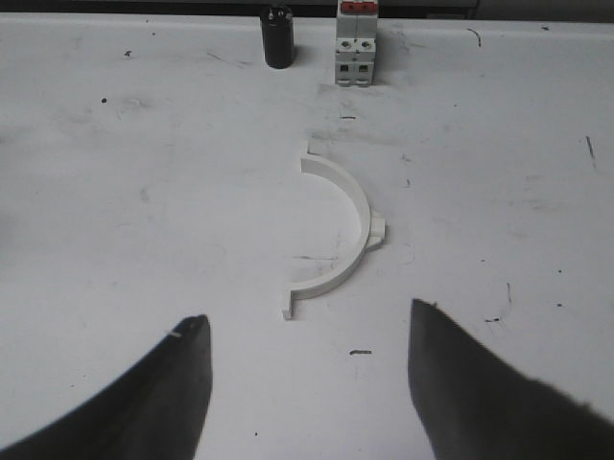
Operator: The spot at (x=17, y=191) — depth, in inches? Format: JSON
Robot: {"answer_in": 16.2}
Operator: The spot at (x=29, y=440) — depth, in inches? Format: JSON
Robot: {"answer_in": 2.7}
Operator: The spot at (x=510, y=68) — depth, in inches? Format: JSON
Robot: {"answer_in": 18.2}
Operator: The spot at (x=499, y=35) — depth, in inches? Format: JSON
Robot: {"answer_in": 19.0}
